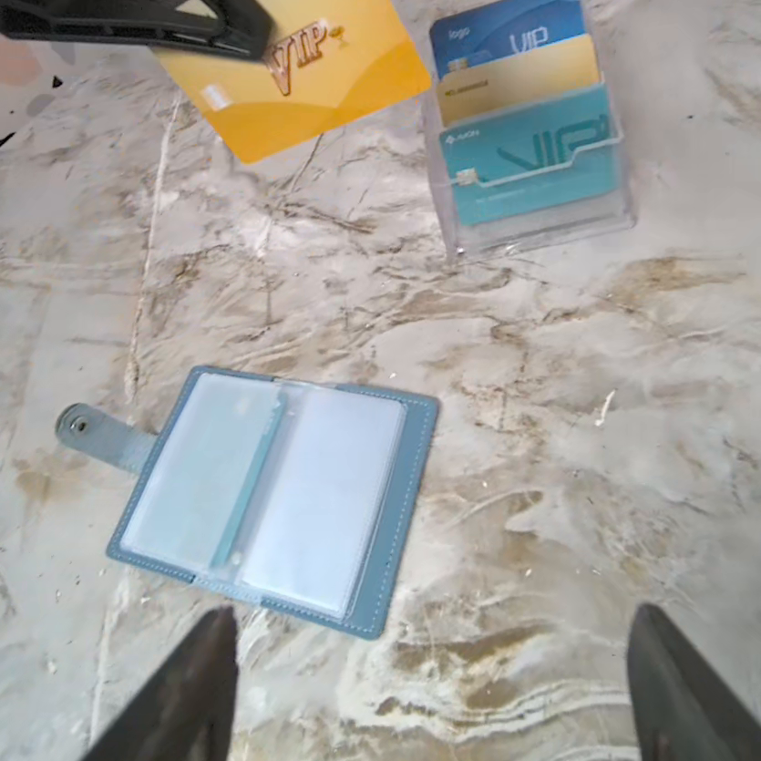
**how long is the thing, the teal VIP card at <532, 158>
[m] Tell me briefly.**
Estimated 0.088 metres.

**The teal VIP card at <532, 158> — how wide is it in reality? [m] Tell me briefly.**
Probably around 0.053 metres.

**Which lies at a shorter distance from the camera: the teal VIP card at <532, 158> or the yellow-tan card at <344, 66>? Answer in a sentence.**
Pretty sure it's the yellow-tan card.

**If I'm looking through this camera, how far away is the blue card holder at <277, 473>? [m] Answer in a sentence.**
Its depth is about 0.301 metres.

